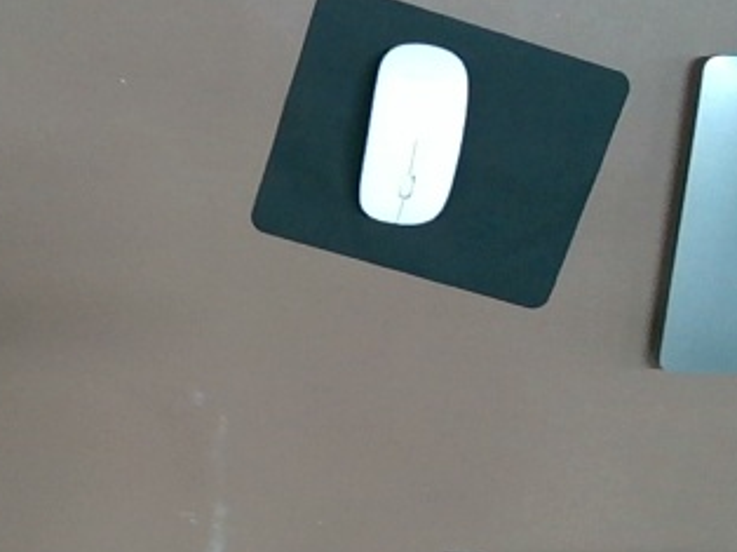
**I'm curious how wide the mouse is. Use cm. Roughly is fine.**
Somewhere near 6 cm.

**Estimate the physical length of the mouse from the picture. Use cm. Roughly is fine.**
About 11 cm.

